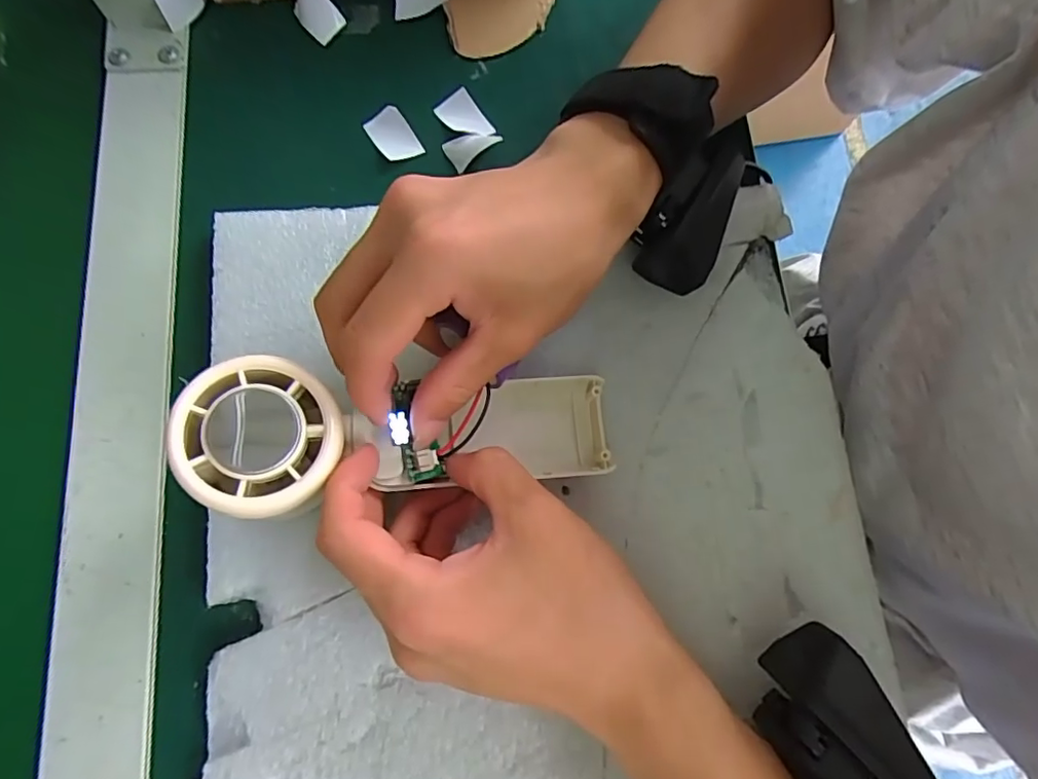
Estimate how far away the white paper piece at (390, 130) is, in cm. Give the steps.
Opposite edges: (382, 109), (416, 157)
Actual size ≈ 3.0 cm
Size in pixels = √((416 - 382)² + (157 - 109)²) = 59 px
Focal length ≈ 580 px
Depth = focal length · actual size / size in pixels = 580 · 3.0 / 59 = 29.5 cm
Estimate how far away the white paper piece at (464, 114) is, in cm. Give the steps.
Opposite edges: (459, 87), (494, 134)
Actual size ≈ 3.1 cm
Size in pixels = √((494 - 459)² + (134 - 87)²) = 59 px
Depth = focal length · actual size / size in pixels = 580 · 3.1 / 59 = 30.5 cm
